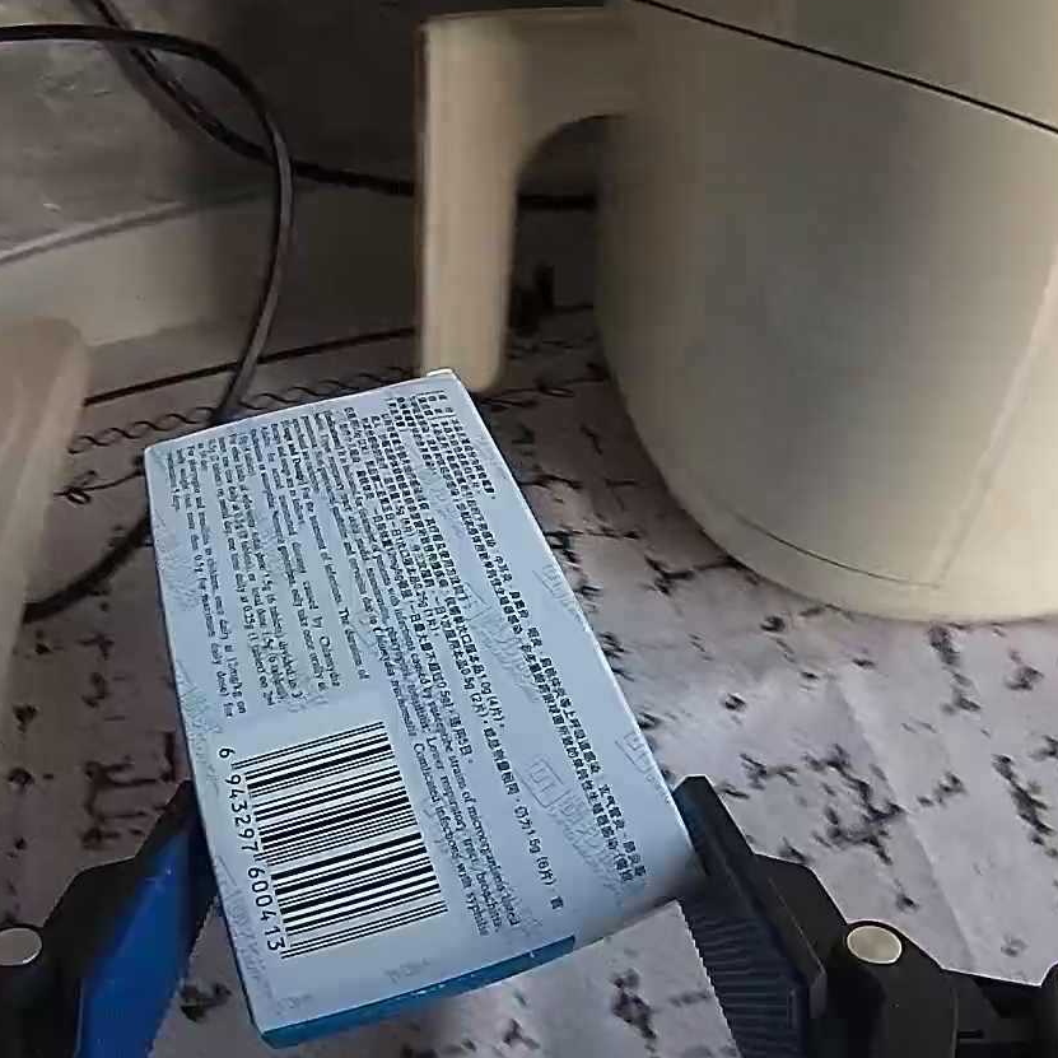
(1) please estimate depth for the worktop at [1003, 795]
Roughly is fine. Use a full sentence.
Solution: In camera coordinates, the worktop at [1003, 795] has a depth of 15 centimeters.
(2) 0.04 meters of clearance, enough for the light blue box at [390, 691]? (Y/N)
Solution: N
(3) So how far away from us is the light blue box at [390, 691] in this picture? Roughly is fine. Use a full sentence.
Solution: Along the camera's viewing axis, the light blue box at [390, 691] is 11 centimeters out.
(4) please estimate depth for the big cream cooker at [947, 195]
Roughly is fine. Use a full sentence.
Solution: The big cream cooker at [947, 195] appears at a camera distance of 10 centimeters.
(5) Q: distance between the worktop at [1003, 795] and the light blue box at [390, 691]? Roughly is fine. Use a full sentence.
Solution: The vector from the worktop at [1003, 795] to the light blue box at [390, 691] has a length of 15 centimeters.
